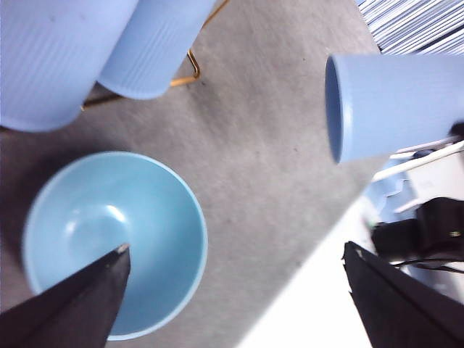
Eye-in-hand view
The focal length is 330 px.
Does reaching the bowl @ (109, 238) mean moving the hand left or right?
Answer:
For the bowl @ (109, 238), it's left.
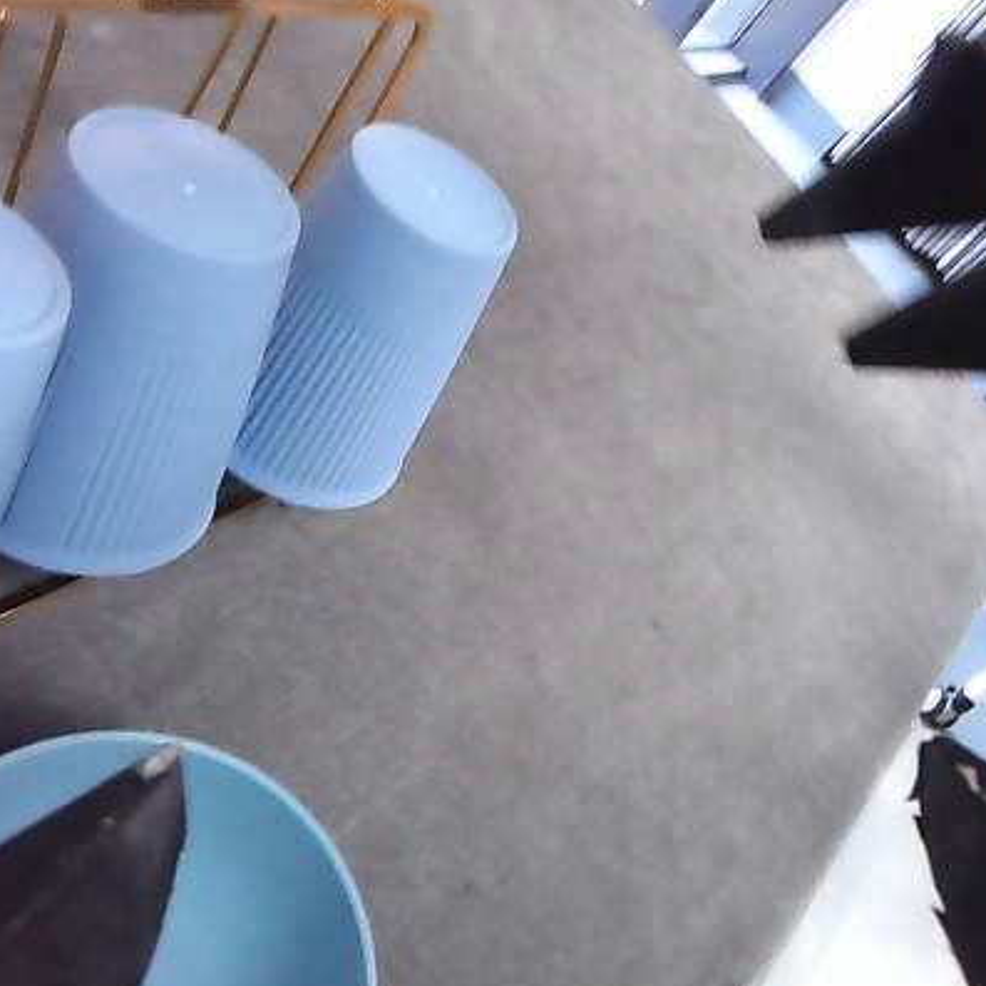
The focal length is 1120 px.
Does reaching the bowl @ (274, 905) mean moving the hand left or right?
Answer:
For the bowl @ (274, 905), it's left.
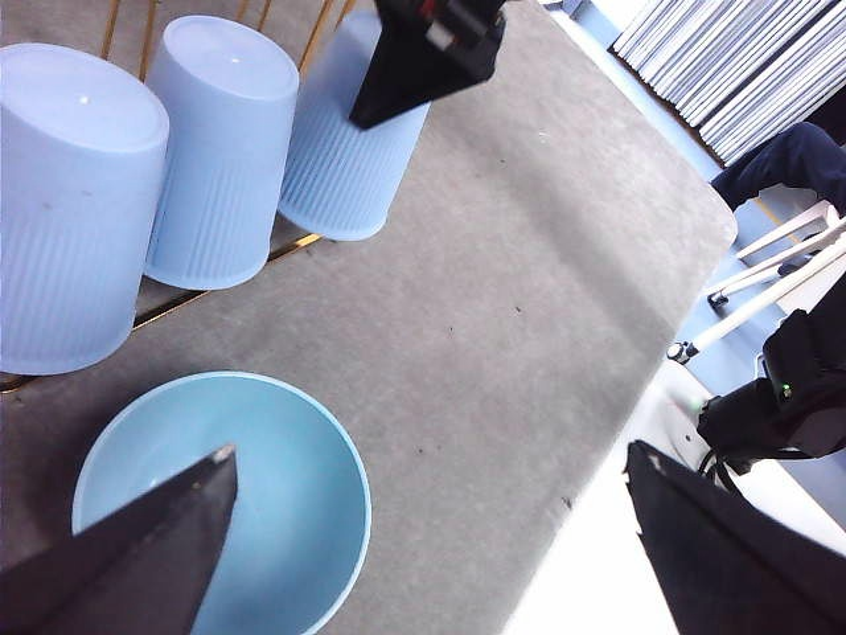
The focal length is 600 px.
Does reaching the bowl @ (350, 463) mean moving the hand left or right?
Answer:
For the bowl @ (350, 463), it's left.
